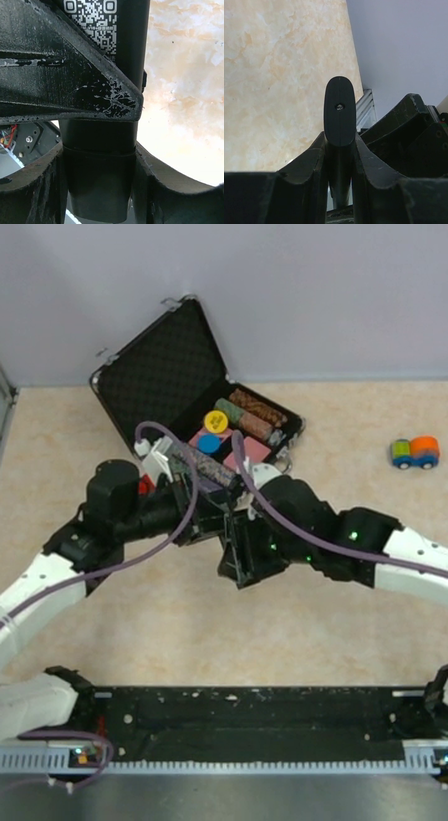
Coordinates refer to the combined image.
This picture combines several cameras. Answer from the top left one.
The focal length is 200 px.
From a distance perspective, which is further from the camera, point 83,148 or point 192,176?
point 192,176

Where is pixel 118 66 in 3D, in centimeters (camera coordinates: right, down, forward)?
(0.2, -1.7, 7.7)

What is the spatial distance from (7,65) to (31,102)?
0.057 feet

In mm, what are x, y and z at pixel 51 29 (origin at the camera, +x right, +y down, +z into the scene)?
(-19, -26, 64)

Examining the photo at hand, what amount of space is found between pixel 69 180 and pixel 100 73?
0.071 meters

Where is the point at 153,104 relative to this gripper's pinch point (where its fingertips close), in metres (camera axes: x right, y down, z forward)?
(0.073, -0.033, 0.168)

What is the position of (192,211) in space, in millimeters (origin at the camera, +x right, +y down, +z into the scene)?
(20, 24, 49)

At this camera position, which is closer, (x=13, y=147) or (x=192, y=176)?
(x=192, y=176)

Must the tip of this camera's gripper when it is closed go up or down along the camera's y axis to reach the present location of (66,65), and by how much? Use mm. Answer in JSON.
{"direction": "up", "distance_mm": 38}

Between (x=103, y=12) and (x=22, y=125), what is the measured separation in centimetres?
40.5

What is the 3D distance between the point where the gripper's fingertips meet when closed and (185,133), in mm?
194

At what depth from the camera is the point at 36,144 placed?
1.381ft

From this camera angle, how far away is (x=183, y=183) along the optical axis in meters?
0.069

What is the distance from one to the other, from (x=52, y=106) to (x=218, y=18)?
0.913ft

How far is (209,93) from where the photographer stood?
28.3 cm

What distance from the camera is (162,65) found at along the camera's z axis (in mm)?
304

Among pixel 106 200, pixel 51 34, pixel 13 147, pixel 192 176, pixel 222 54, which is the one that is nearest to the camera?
pixel 51 34

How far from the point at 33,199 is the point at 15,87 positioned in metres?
0.041

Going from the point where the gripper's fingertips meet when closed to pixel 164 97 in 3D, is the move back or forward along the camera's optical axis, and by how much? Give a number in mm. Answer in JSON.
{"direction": "forward", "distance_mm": 160}

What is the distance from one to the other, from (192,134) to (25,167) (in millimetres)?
262

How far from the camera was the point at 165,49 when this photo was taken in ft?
0.984

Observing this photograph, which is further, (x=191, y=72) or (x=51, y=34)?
(x=191, y=72)

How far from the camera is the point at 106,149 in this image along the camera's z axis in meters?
0.101

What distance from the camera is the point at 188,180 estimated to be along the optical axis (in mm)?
75

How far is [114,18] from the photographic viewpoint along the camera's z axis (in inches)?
2.67

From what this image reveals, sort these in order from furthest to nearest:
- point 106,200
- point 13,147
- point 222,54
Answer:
point 13,147 → point 222,54 → point 106,200

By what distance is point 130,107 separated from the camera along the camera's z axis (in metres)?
0.078
